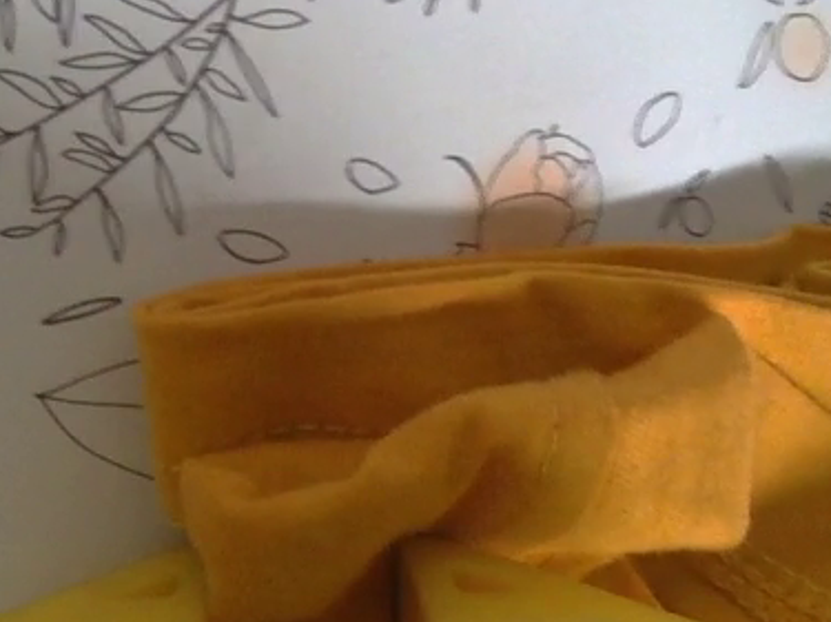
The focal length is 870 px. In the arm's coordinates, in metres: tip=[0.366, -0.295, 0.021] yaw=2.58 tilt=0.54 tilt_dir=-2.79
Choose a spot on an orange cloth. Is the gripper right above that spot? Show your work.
Orange cloth: pixel (497, 370)
Spot straight below the gripper: (321, 575)
Gap right in the picture: about 0.018 m
Gap up in the picture: about 0.022 m
Picture right, in the arm's axes = (cos(yaw), sin(yaw)) = (cos(2.58), sin(2.58)) = (-0.846, 0.533)
Picture up, in the arm's axes = (-sin(yaw), cos(yaw)) = (-0.533, -0.846)
Move = gap right * picture right + gap up * picture up = 0.018 * (-0.846, 0.533) + 0.022 * (-0.533, -0.846) = (-0.027, -0.009) m
New position = tip + move = (0.366, -0.295) + (-0.027, -0.009) = (0.339, -0.304) m
Length of the move = sqrt((-0.027)^2 + (-0.009)^2) = 0.028 m
Lined up (within 0.02 m)? 0.028 >= 0.02, so no
